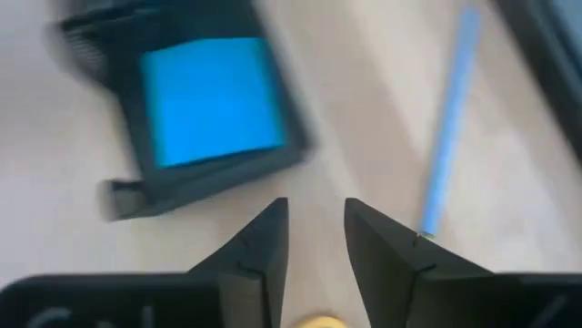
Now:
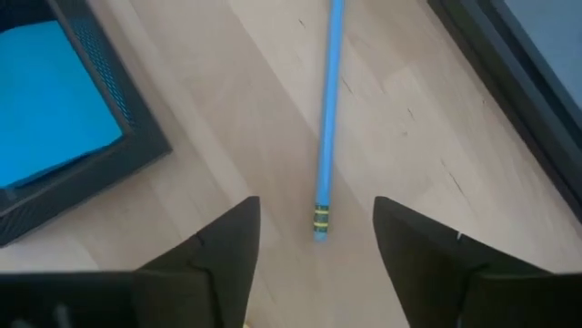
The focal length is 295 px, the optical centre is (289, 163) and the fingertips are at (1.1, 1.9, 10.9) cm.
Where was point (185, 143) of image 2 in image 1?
[317, 155]
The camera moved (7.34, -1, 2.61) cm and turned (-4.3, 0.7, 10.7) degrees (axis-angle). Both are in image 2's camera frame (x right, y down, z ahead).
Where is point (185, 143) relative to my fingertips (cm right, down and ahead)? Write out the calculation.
Same point in image 1: (317, 155)
Lens distortion: small
Without the rotation = (317, 155) rotated by (4.3, -0.7, -10.7) degrees = (309, 128)
Parallax in x = 309 - 185 = 124 px
Pixels from centre = 309 - 289 = 20 px
Depth = (focal length × move right - pixels from centre × move ahead) / parallax = (295 × 7.34 - 20 × 2.61) / 124 = (2165.3 - 52.2) / 124 = 2113.1 / 124 = 17.0 cm
Right of the camera = (x - centre x) × depth / focal length = (185 - 289) × 17.0 / 295 = -6.0 cm
Down from the camera = (y - centre y) × depth / focal length = (143 - 163) × 17.0 / 295 = -1.2 cm
From the fingertips = (right, down, depth) - fingertips = (-6.0, -1.2, 17.0) - (1.1, 1.9, 10.9) = (-7.1, -3.1, 6.1) cm
Between the fingers? no
